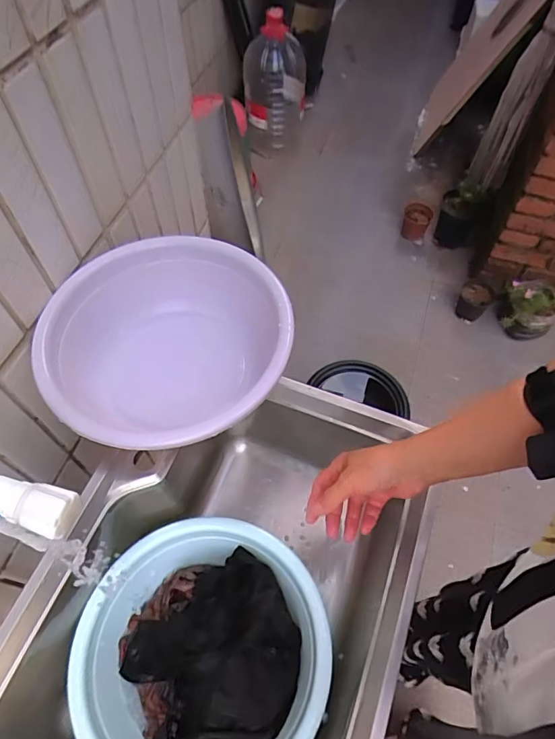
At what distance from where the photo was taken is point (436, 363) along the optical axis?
166.0 cm

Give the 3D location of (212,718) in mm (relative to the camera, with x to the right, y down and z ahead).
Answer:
(-78, 419, 563)

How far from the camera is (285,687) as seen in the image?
0.594 m

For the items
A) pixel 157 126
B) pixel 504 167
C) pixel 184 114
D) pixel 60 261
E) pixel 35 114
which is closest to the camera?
pixel 35 114

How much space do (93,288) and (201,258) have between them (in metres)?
0.157

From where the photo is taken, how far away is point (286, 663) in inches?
24.08

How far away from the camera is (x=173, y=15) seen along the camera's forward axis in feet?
2.375

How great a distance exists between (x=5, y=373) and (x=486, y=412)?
1.870ft

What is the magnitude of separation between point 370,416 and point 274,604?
28.8cm

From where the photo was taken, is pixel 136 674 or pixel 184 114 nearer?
pixel 136 674

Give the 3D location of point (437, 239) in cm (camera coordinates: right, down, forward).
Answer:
(64.1, -52.2, 188.0)

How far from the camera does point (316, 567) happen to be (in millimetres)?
764

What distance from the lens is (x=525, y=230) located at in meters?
1.513

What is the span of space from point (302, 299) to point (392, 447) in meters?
1.291

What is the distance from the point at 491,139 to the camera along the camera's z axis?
1.719m

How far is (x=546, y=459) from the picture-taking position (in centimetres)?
37.4

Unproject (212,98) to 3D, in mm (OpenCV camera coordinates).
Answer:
(-243, -1015, 1756)

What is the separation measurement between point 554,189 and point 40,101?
4.571 ft

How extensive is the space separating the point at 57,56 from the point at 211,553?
68.0 centimetres

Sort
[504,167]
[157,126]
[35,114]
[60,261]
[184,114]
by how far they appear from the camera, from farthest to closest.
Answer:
[504,167]
[184,114]
[157,126]
[60,261]
[35,114]

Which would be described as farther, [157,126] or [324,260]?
[324,260]

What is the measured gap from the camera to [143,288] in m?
0.692

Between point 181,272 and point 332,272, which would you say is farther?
point 332,272
